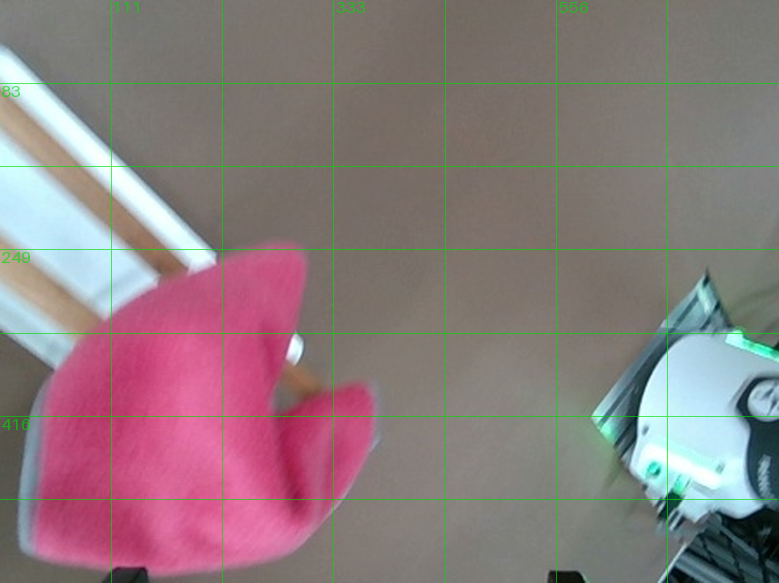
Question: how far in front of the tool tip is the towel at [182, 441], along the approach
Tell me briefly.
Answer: Around 3.7 in to go.

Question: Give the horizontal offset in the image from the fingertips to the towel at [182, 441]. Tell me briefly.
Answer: Something like 2.8 in to the left.

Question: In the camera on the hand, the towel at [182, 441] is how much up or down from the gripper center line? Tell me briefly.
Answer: About 0.4 in up.

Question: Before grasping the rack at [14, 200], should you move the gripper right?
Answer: no

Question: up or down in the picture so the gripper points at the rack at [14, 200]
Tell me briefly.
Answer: Up.

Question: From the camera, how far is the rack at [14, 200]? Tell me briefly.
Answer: 13.5 in or so.

